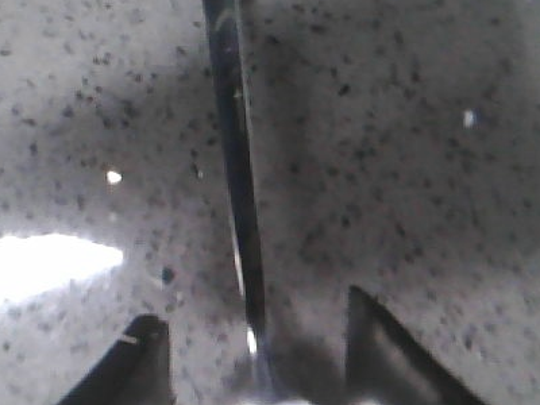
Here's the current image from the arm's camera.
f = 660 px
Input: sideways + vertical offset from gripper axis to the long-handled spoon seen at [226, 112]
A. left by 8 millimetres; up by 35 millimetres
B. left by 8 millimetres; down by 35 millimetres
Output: A. left by 8 millimetres; up by 35 millimetres
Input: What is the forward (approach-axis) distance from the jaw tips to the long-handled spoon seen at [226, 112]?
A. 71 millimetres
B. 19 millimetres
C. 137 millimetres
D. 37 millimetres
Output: D. 37 millimetres
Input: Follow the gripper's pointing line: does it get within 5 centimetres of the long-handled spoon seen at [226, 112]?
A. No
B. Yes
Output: B. Yes
